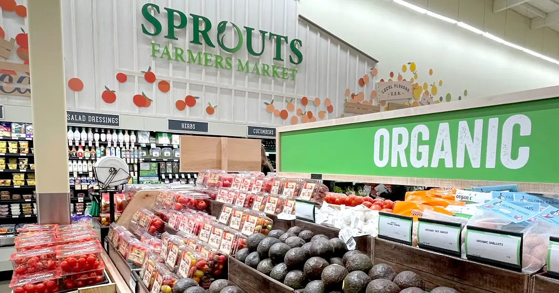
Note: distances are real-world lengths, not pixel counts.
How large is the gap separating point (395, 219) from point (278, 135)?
936mm

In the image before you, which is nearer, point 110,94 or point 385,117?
point 385,117

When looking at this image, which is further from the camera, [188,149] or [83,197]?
[83,197]

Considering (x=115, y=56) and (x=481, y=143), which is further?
(x=115, y=56)

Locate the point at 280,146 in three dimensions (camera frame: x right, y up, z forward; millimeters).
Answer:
(4, -1, 1835)

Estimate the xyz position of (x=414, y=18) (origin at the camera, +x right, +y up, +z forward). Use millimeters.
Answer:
(4199, 3982, 9562)

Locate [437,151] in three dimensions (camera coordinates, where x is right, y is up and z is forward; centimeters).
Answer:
(53, -2, 102)

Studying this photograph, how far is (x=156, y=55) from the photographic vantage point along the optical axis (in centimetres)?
634

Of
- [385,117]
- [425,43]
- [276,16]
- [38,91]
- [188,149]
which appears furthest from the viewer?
[425,43]

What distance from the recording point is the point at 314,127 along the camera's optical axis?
5.15ft

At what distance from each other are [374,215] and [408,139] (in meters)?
0.45

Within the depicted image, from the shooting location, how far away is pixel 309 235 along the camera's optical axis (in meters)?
1.39

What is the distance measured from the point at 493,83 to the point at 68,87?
45.0ft

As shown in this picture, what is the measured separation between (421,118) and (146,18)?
6.54 metres

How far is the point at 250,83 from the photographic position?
7418 millimetres

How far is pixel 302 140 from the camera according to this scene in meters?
1.66

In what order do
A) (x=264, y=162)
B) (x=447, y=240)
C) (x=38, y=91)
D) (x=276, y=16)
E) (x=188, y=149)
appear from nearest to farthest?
(x=447, y=240) < (x=38, y=91) < (x=188, y=149) < (x=264, y=162) < (x=276, y=16)

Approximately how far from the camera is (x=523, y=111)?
823 mm

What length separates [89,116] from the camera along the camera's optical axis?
5.57 m

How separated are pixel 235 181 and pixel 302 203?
1194mm

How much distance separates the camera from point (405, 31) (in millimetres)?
9438

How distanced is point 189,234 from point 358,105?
7.54m

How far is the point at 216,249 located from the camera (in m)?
1.72
